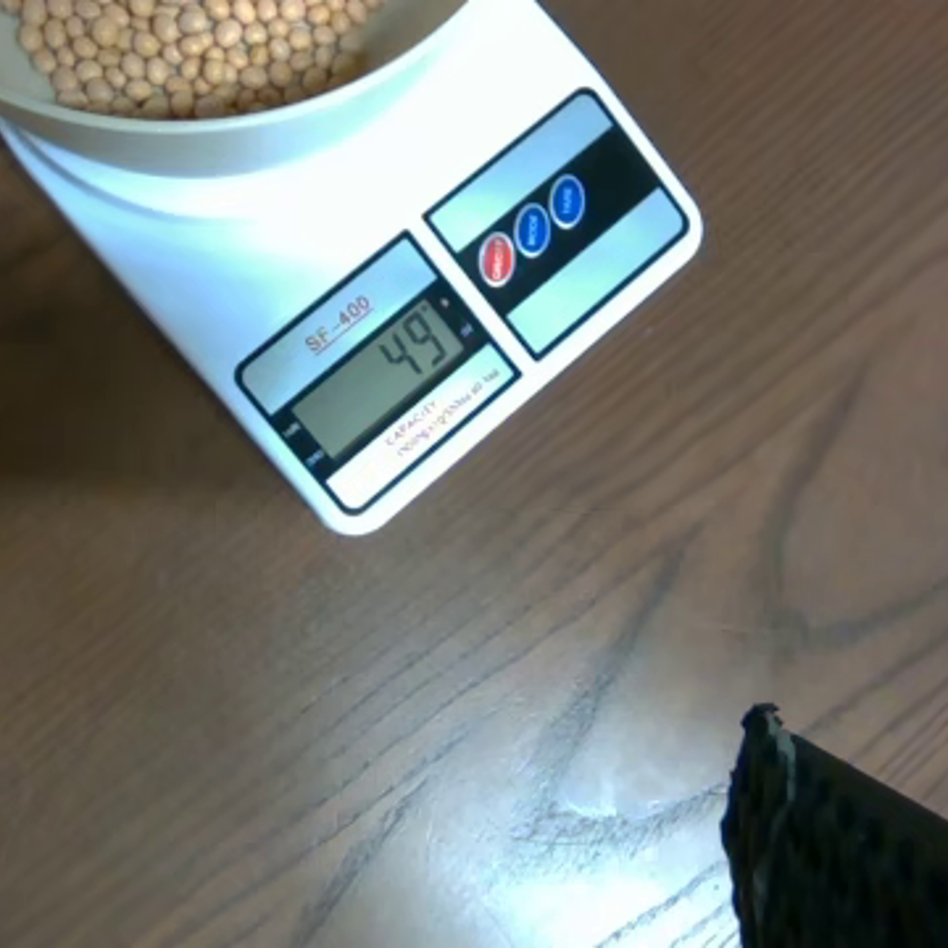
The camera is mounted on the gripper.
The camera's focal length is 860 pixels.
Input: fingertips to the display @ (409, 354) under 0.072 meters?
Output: No.
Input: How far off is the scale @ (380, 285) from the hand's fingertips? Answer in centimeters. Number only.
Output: 18.0
